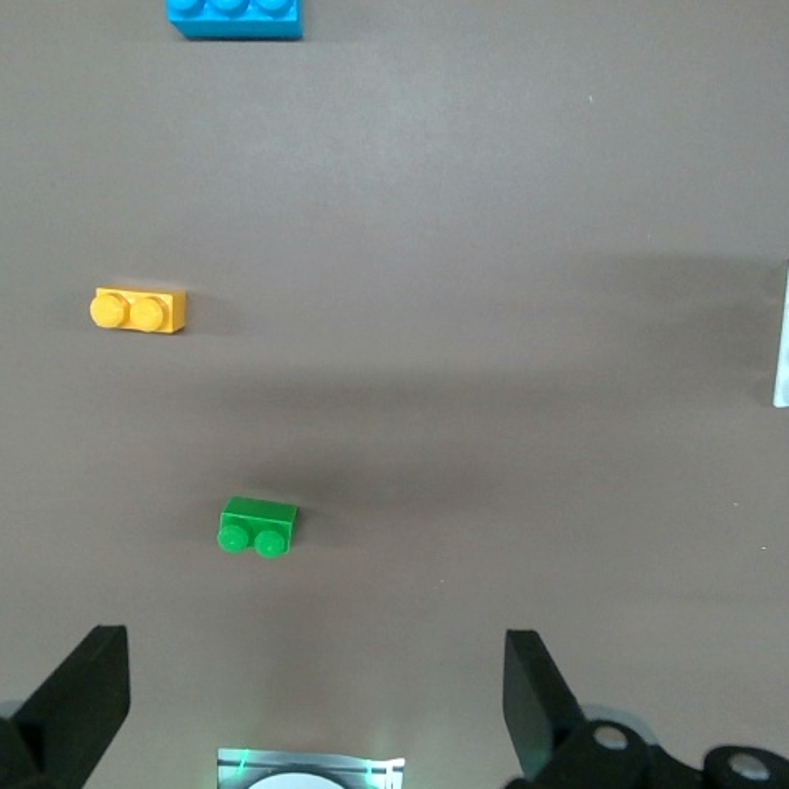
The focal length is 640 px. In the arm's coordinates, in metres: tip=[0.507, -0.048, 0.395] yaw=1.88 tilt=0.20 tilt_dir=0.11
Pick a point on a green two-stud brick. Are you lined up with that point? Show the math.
Green two-stud brick: pixel (258, 525)
Spot straight below the gripper: (365, 345)
Gap right in the picture ≈ -0.091 m
Gap up in the picture ≈ -0.145 m
Picture right, in the arm's axes = (cos(yaw), sin(yaw)) = (cos(1.88), sin(1.88)) = (-0.304, 0.953)
Picture up, in the arm's axes = (-sin(yaw), cos(yaw)) = (-0.953, -0.304)
Move = gap right × picture right + gap up × picture up = -0.091 × (-0.304, 0.953) + (-0.145) × (-0.953, -0.304) = (0.166, -0.043) m
Goal = tip + move = (0.507, -0.048) + (0.166, -0.043) = (0.673, -0.091) m
Length of the move = √(0.166² + (-0.043)²) = 0.171 m
Lined up (within 0.02 m)? 0.171 ≥ 0.02, so no
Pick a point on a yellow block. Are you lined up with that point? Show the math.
Yellow block: pixel (142, 311)
Spot straight below the gripper: (365, 345)
Gap right in the picture ≈ -0.175 m
Gap up in the picture ≈ 0.038 m
Picture right, in the arm's axes = (cos(yaw), sin(yaw)) = (cos(1.88), sin(1.88)) = (-0.304, 0.953)
Picture up, in the arm's axes = (-sin(yaw), cos(yaw)) = (-0.953, -0.304)
Move = gap right × picture right + gap up × picture up = -0.175 × (-0.304, 0.953) + 0.038 × (-0.953, -0.304) = (0.017, -0.178) m
Goal = tip + move = (0.507, -0.048) + (0.017, -0.178) = (0.524, -0.226) m
Length of the move = √(0.017² + (-0.178)²) = 0.179 m
Lined up (within 0.02 m)? 0.179 ≥ 0.02, so no
